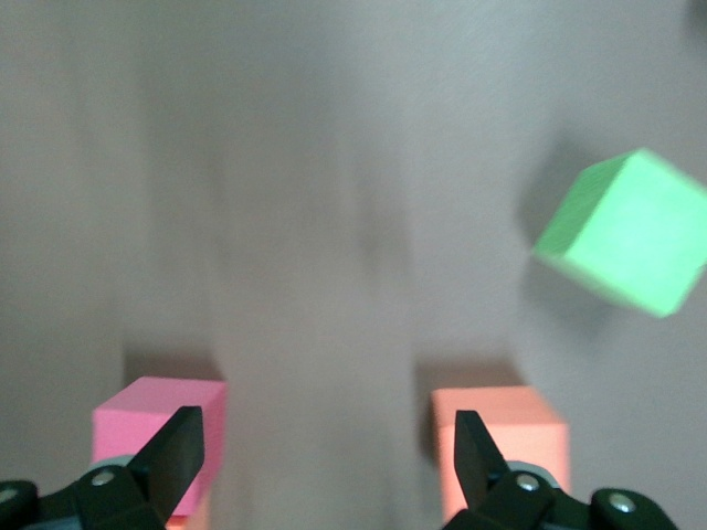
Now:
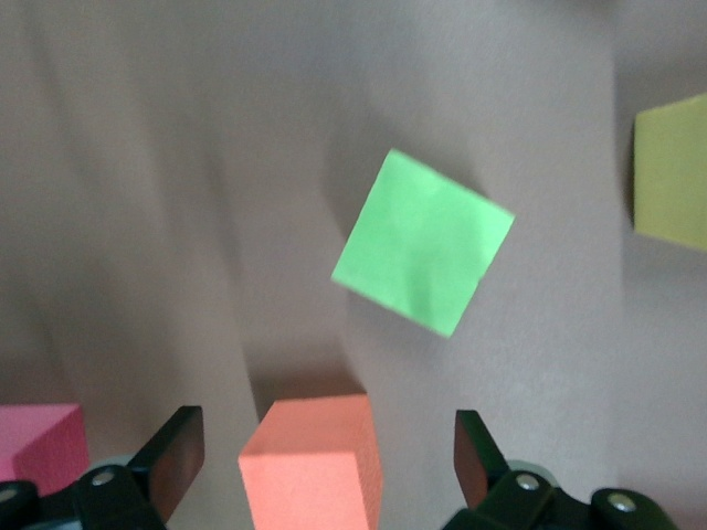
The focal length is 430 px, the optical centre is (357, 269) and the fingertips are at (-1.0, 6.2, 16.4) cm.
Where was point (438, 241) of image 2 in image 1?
[667, 231]
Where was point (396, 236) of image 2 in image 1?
[632, 224]
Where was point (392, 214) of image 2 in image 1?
[633, 204]
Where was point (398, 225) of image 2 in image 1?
[636, 214]
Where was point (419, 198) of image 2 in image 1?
[657, 191]
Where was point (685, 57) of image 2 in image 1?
out of view
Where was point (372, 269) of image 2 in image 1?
[609, 251]
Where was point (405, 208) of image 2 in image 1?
[644, 199]
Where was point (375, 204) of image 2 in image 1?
[616, 195]
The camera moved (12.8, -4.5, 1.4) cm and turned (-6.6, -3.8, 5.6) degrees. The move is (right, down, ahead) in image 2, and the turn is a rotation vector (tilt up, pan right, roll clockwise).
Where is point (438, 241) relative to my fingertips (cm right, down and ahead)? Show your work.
Match in image 1: (667, 231)
Lens distortion: small
With the camera's turn undone = (667, 231) rotated by (6.6, 3.8, -5.6) degrees = (712, 143)
Parallax in x = 712 - 438 = 274 px
Pixels from centre = 712 - 357 = 355 px
Depth = (focal length · move right - pixels from centre · move ahead) / parallax = (430 · 12.8 - 355 · 1.4) / 274 = (5504 - 497) / 274 = 5007 / 274 = 18.3 cm
Right of the camera = (x - centre x) · depth / focal length = (438 - 357) · 18.3 / 430 = 3.4 cm
Down from the camera = (y - centre y) · depth / focal length = (241 - 269) · 18.3 / 430 = -1.2 cm
Offset = (right, down, depth) - fingertips = (3.4, -1.2, 18.3) - (-1.0, 6.2, 16.4) = (4.4, -7.4, 1.9) cm
Between the fingers? no
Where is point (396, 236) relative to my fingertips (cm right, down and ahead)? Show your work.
Match in image 1: (632, 224)
Lens distortion: small
With the camera's turn undone = (632, 224) rotated by (6.6, 3.8, -5.6) degrees = (672, 140)
Parallax in x = 672 - 396 = 276 px
Pixels from centre = 672 - 357 = 315 px
Depth = (focal length · move right - pixels from centre · move ahead) / parallax = (430 · 12.8 - 315 · 1.4) / 276 = (5504 - 441) / 276 = 5063 / 276 = 18.3 cm
Right of the camera = (x - centre x) · depth / focal length = (396 - 357) · 18.3 / 430 = 1.7 cm
Down from the camera = (y - centre y) · depth / focal length = (236 - 269) · 18.3 / 430 = -1.4 cm
Offset = (right, down, depth) - fingertips = (1.7, -1.4, 18.3) - (-1.0, 6.2, 16.4) = (2.7, -7.6, 1.9) cm
Between the fingers? no
